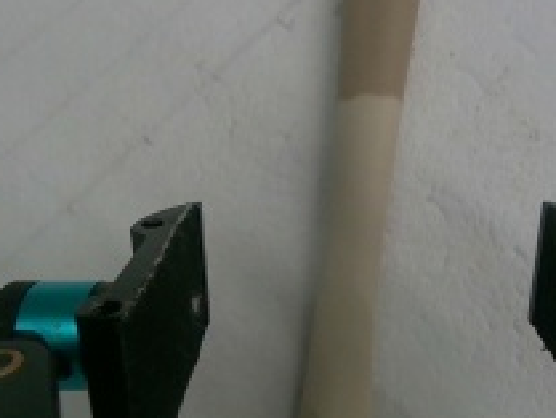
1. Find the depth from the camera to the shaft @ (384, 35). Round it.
About 15 cm.
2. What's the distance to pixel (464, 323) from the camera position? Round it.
About 13 cm.
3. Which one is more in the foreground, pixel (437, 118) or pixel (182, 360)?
Pixel (182, 360).
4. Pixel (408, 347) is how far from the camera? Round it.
About 13 cm.
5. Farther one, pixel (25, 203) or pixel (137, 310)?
Pixel (25, 203).
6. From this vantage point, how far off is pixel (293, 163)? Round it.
About 14 cm.
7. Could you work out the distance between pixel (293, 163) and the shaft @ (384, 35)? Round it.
About 4 cm.
